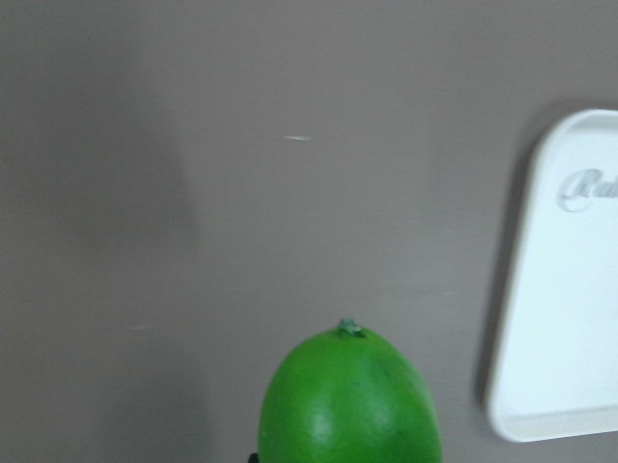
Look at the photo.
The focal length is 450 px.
<question>Find the distance between the green lemon seen at (348, 404) and the camera.</question>
<answer>11.1 cm</answer>
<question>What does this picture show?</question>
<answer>It shows a shiny green fruit-like object and part of a white rectangular item with rounded corners on a plain grey surface.</answer>
<question>From pixel (576, 278), how far is pixel (411, 196)?</question>
<answer>13.7 cm</answer>
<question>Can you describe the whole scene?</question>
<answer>A plain grey-brown surface with a few faint pale marks fills most of the view. A glossy green object that looks like a fruit is at the bottom edge, partly cut off. At the right edge is part of a white rectangular item with rounded corners and some script-style lettering near its top.</answer>
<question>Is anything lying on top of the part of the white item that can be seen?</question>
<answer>No, nothing is lying on it.</answer>
<question>Can you measure the green lemon seen at (348, 404) to pixel (395, 171)?</question>
<answer>17.5 cm</answer>
